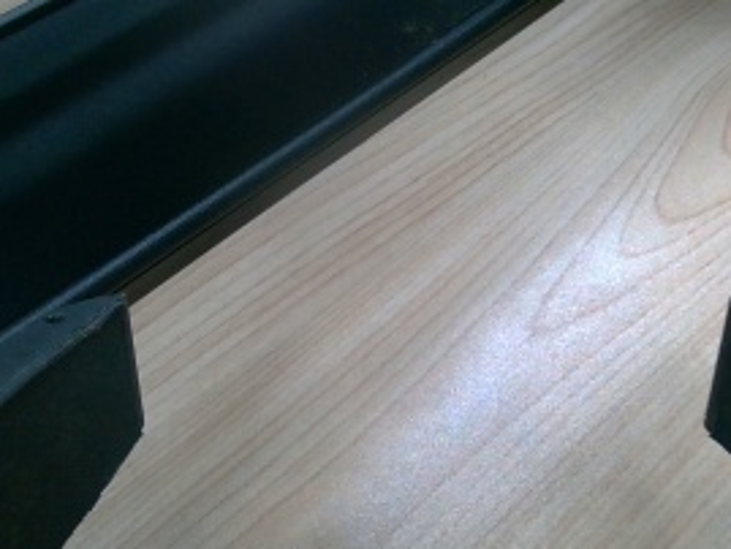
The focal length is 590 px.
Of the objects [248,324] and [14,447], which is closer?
[14,447]

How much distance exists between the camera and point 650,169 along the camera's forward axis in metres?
0.21

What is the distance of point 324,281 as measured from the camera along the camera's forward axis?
205 millimetres

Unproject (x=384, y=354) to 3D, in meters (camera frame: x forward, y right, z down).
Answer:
(0.185, 0.006, 0.025)

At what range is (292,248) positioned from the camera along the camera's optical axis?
0.709ft

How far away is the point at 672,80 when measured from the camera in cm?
23.9

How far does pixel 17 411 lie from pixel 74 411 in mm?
10

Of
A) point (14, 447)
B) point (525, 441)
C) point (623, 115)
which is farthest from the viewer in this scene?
point (623, 115)

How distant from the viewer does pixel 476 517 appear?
0.498 ft

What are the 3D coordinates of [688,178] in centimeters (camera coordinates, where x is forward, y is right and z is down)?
(20.7, 11.3, -3.4)

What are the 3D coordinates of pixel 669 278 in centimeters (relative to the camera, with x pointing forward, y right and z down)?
(18.4, 9.5, 0.1)

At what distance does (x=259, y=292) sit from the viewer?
207 mm

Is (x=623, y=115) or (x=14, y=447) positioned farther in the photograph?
(x=623, y=115)

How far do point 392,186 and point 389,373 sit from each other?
0.08m

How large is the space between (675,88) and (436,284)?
0.13 meters

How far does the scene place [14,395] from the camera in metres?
0.07

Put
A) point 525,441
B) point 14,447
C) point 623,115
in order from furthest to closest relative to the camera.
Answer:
point 623,115
point 525,441
point 14,447

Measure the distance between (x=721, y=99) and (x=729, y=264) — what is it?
0.266 feet

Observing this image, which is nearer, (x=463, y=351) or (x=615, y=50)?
(x=463, y=351)

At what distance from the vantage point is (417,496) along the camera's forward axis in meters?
0.16

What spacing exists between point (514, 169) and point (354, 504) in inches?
5.23

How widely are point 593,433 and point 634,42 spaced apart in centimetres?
18.3

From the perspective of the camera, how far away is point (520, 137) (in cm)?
23.1
